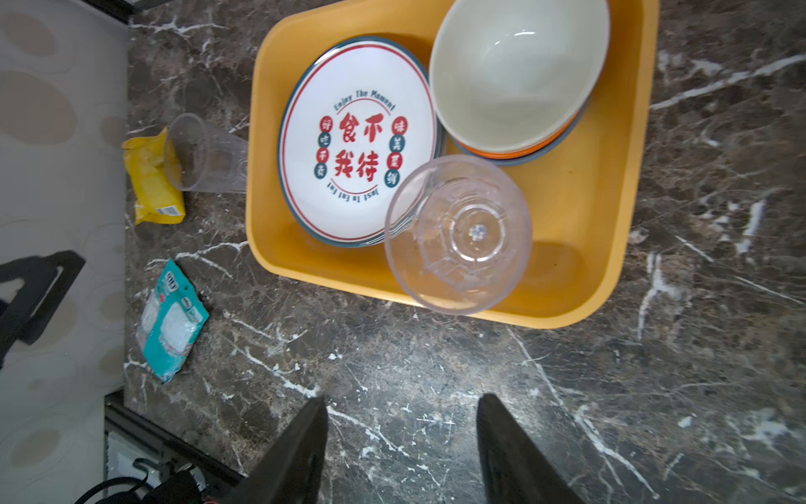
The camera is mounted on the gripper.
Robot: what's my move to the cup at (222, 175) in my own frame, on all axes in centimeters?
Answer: left 21.5 cm, up 0.9 cm, forward 28.3 cm
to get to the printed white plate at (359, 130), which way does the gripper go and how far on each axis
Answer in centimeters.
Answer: left 4.4 cm, up 5.8 cm, forward 26.8 cm
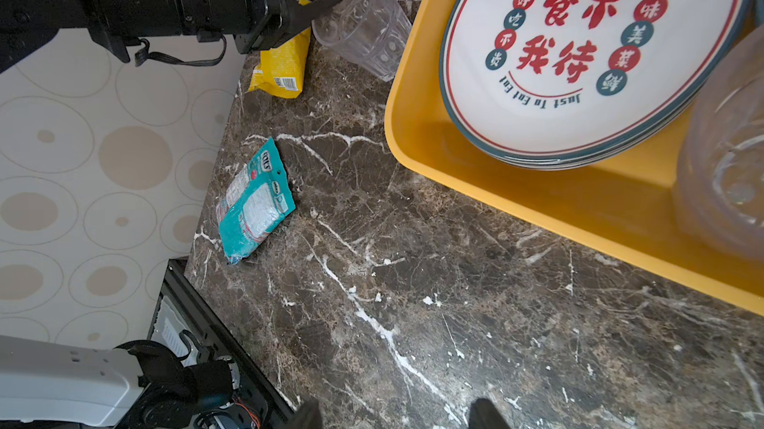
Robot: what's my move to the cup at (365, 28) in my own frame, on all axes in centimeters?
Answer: left 2.5 cm, up 11.3 cm, forward 28.9 cm
